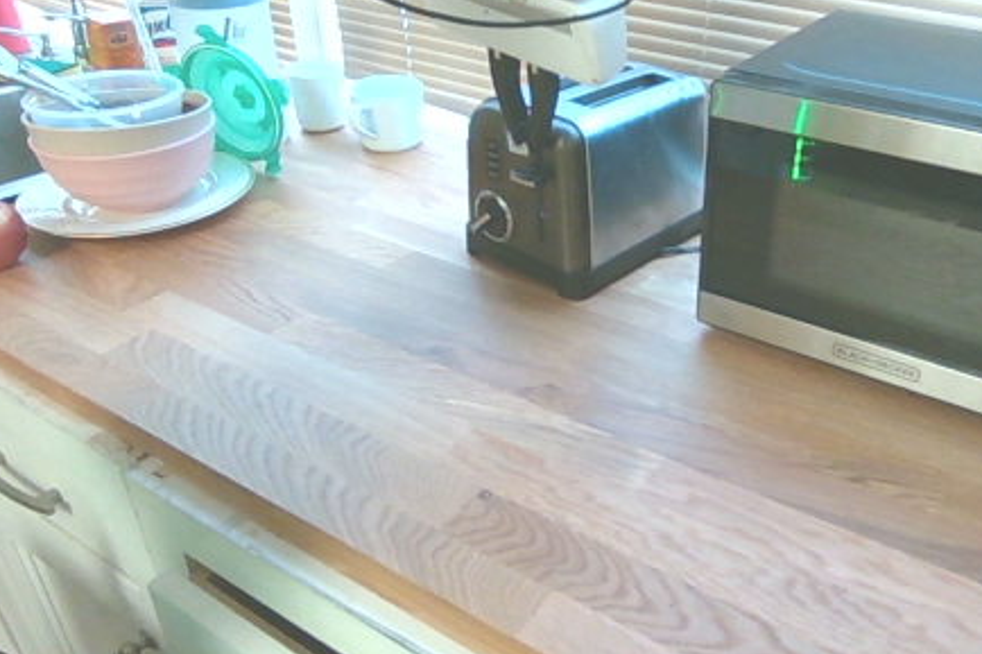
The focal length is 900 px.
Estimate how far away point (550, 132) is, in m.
0.808
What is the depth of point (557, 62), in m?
0.725
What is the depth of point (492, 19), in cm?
74.7
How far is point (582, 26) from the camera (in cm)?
67.7
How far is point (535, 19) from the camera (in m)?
0.716
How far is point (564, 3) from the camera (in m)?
0.673
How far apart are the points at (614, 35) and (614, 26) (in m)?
0.007
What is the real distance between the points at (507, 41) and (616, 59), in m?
0.104
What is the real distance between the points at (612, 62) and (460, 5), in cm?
15.5
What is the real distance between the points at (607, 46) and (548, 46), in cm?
5.7
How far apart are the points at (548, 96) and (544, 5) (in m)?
0.088
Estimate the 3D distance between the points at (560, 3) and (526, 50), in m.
0.076
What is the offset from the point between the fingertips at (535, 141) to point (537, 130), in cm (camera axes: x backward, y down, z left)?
3.1, -0.5, -0.5
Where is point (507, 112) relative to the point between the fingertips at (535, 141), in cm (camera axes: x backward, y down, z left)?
1.8, -2.4, 2.3
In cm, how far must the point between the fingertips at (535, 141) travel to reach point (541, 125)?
4.0
